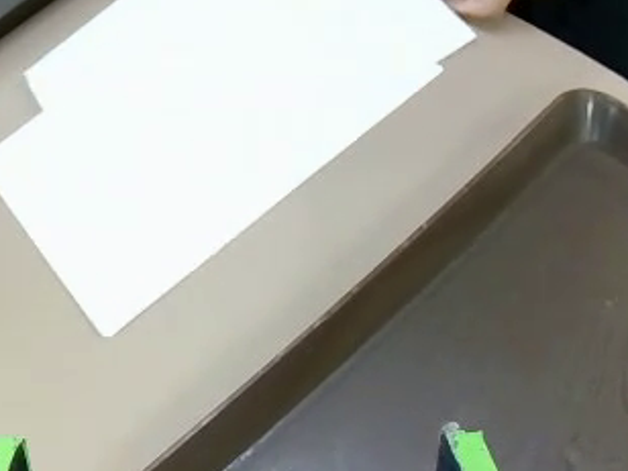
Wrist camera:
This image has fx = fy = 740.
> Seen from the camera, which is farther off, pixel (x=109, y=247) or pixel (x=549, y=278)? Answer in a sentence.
Ranking pixel (x=109, y=247) and pixel (x=549, y=278) by depth, the farther comes out as pixel (x=109, y=247).
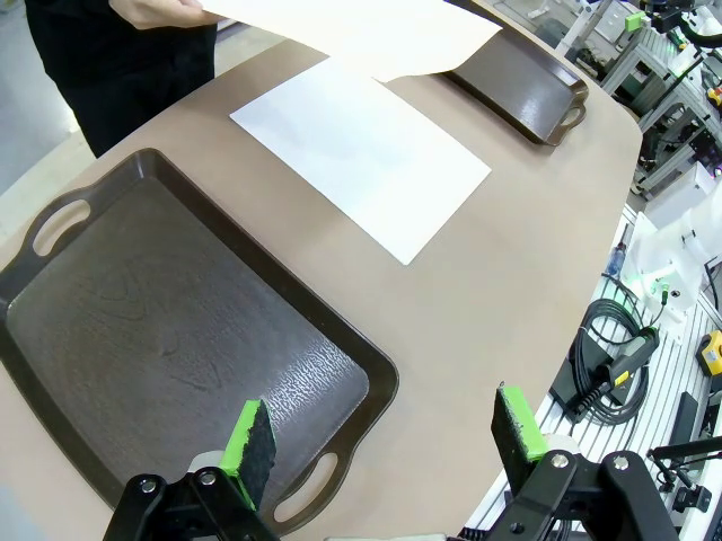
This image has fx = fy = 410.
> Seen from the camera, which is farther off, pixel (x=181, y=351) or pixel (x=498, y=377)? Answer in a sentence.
Ranking pixel (x=181, y=351) and pixel (x=498, y=377) by depth, the farther comes out as pixel (x=498, y=377).
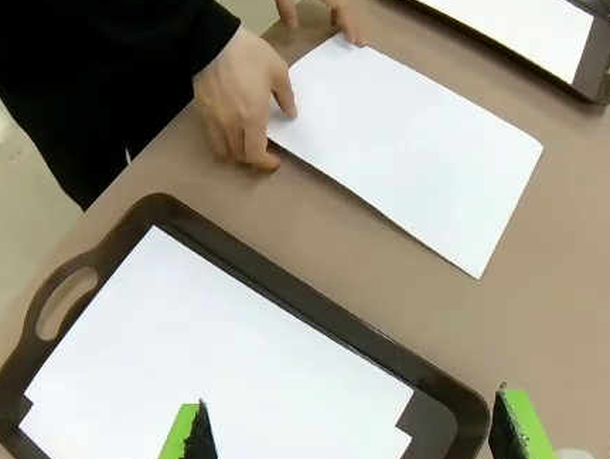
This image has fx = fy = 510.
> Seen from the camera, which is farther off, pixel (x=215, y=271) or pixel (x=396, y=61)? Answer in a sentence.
Ranking pixel (x=215, y=271) and pixel (x=396, y=61) by depth, the farther comes out as pixel (x=396, y=61).
